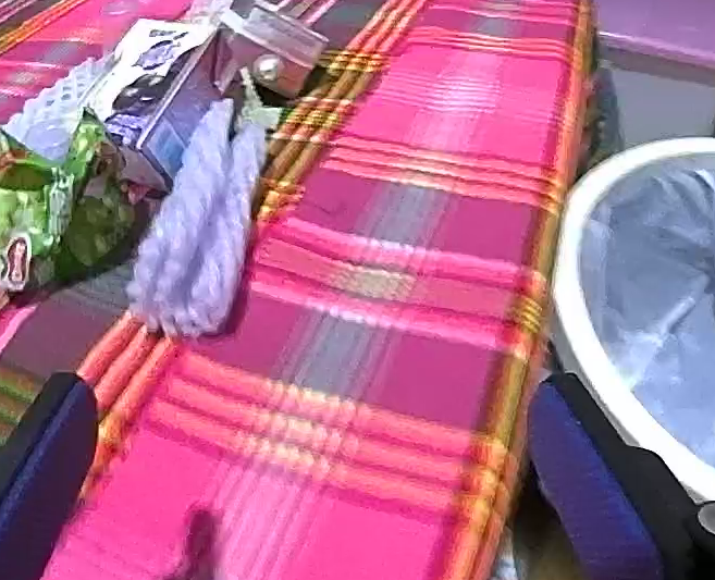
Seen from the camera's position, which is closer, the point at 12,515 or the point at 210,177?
the point at 12,515

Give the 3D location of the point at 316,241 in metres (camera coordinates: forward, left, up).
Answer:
(0.257, 0.016, 0.019)

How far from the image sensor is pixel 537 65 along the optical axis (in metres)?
0.36

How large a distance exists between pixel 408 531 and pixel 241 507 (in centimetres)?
4.6

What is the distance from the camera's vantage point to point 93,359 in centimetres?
21.6

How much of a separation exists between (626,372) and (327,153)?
0.26 metres

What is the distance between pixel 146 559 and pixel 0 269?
12.3cm

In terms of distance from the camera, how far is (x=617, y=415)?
0.22 metres

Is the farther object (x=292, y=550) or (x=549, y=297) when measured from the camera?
(x=549, y=297)

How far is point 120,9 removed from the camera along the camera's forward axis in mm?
463

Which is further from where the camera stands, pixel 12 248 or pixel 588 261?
pixel 588 261

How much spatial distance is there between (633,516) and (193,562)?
12.5cm

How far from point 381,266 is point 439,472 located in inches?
3.46

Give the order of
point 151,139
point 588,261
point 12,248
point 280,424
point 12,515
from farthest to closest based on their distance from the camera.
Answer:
point 588,261
point 151,139
point 12,248
point 280,424
point 12,515

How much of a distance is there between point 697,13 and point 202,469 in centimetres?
100.0

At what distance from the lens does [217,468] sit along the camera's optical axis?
0.614 feet

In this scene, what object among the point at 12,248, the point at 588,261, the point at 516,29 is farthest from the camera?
the point at 516,29

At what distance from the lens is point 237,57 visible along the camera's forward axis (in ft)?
1.01

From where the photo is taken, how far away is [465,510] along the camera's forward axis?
0.578 feet

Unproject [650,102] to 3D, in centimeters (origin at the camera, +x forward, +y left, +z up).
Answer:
(86.2, -42.0, 25.4)

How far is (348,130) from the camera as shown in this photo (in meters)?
0.31

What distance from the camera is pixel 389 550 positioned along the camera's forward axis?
6.64 inches

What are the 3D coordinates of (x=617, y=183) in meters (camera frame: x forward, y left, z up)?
(0.320, -0.133, 0.051)
